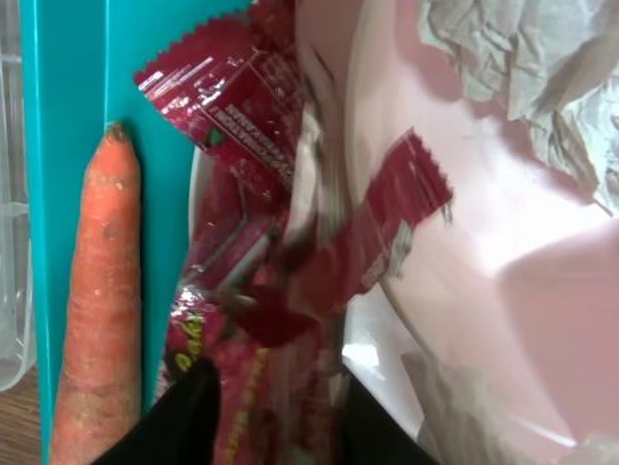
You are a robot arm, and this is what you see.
Question: Am I to the right of the paper seen at (577, 52), meaning I should slide left? Return a boolean.
Answer: False

Question: Am I to the right of the carrot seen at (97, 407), meaning I should slide left? Return a boolean.
Answer: True

Question: in the cam frame, jaws up or down toward the carrot
Answer: down

Question: In the approach direction, what's the distance between the fingertips and the carrot? Report lengths in m.
Answer: 0.024

Question: need the TCP aimed at the paper seen at (577, 52), camera frame up or down?
Answer: up

